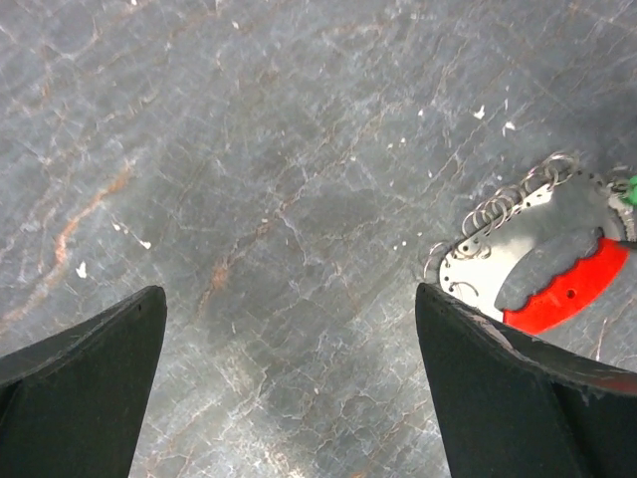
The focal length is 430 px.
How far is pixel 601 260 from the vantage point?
0.331 m

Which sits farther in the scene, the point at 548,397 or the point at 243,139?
the point at 243,139

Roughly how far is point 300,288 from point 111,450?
207 mm

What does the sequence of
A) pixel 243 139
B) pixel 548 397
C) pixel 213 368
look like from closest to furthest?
pixel 548 397 < pixel 213 368 < pixel 243 139

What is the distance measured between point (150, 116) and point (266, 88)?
0.087 meters

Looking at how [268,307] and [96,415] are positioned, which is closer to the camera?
[96,415]

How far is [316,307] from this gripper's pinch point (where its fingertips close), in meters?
0.159

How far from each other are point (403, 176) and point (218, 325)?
0.172 metres

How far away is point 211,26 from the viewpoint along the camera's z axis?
321 mm

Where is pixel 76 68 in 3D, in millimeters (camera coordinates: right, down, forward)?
(-179, -126, 306)

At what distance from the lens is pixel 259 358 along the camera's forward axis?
296 mm

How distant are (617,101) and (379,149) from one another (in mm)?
195

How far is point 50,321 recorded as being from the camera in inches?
11.18

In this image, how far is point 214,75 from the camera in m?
0.316

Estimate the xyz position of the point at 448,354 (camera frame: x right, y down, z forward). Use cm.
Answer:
(3.5, 3.2, 12.0)

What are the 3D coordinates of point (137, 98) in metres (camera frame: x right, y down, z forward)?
(-0.133, -0.104, 0.308)

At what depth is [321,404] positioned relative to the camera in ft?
0.976

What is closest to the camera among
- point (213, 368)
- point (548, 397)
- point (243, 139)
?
point (548, 397)

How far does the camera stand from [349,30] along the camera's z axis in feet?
1.089

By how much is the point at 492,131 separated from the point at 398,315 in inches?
6.17

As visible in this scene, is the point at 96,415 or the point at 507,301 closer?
the point at 96,415

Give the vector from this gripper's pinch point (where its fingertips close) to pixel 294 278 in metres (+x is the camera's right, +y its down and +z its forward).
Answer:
(-0.007, 0.009, 0.157)

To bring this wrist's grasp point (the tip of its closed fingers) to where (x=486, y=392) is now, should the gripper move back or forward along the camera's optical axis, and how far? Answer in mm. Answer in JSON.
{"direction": "back", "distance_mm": 52}

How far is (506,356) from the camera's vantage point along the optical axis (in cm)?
9.0

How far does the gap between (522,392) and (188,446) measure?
26.3 cm

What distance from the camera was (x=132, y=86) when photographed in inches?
12.16

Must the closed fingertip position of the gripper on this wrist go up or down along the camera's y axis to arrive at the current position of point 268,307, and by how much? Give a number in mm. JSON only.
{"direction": "down", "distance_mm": 29}
